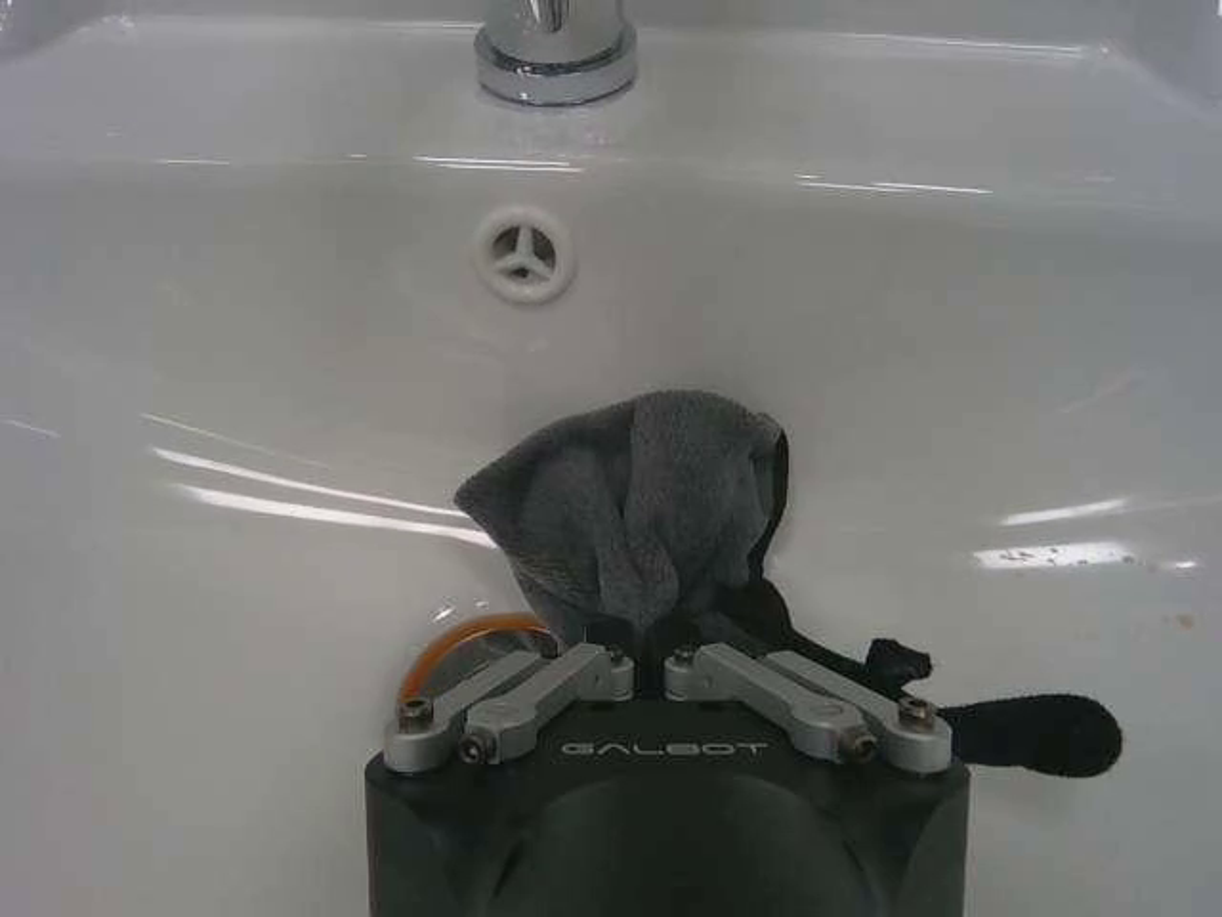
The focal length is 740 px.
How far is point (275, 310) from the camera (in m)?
0.22
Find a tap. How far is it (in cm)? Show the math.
Location: (545, 52)
Endpoints: (478, 53), (634, 53)
Apparent span = 634 - 478 = 156 px
True span ≈ 4.6 cm
Distance from the camera = focal length × true span / apparent span = 740 × 4.6 / 156 = 21.8 cm
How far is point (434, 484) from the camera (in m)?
0.24
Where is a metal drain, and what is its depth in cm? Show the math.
Location: (524, 249)
Endpoints: (476, 255), (571, 255)
Apparent span = 571 - 476 = 95 px
True span ≈ 2.6 cm
Distance from the camera = focal length × true span / apparent span = 740 × 2.6 / 95 = 20.3 cm
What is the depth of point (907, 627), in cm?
20.5
